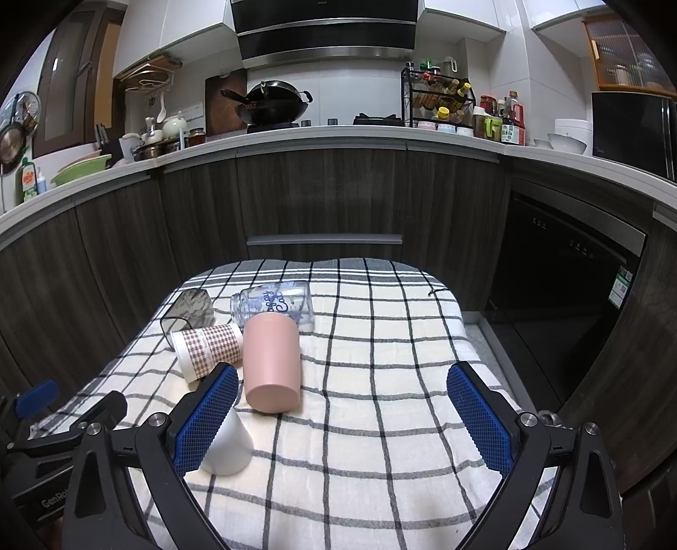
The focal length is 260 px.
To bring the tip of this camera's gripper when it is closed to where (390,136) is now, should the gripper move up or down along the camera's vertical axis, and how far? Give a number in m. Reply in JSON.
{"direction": "up", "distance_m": 0.528}

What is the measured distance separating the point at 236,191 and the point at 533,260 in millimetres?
1039

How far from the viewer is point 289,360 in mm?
267

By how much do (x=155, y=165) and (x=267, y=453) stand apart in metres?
1.069

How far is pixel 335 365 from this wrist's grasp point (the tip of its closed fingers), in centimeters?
20.9

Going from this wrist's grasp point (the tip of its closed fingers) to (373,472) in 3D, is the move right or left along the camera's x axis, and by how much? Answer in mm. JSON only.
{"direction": "right", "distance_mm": 28}

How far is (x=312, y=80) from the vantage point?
1.036 m

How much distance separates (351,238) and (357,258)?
329 mm

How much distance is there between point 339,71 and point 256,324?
1.395 m

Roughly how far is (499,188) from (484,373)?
789mm

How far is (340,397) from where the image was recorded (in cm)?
28.3

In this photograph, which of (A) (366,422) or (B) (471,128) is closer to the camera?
(A) (366,422)

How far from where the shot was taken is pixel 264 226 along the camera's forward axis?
2.978 feet

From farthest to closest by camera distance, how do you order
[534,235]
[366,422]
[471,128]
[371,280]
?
[471,128]
[534,235]
[371,280]
[366,422]

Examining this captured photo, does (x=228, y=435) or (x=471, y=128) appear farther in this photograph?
(x=471, y=128)

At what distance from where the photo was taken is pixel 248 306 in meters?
0.356

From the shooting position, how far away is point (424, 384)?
11.50 inches

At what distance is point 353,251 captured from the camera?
948 mm

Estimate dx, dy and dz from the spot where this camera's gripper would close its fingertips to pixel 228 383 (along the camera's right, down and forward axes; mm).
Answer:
(-48, 2, -33)

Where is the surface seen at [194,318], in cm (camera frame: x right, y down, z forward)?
(-21.6, 3.9, 33.7)

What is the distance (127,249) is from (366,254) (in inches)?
35.13

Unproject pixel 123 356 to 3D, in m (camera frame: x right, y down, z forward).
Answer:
(-0.367, 0.108, 0.312)

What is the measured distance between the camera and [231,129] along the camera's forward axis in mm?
1147

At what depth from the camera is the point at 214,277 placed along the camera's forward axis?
0.553 meters

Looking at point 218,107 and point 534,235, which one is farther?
point 218,107

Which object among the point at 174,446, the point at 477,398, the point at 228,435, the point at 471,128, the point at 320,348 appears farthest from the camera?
the point at 471,128

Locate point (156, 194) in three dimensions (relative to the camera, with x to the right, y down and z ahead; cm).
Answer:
(-75.2, -39.2, 80.2)
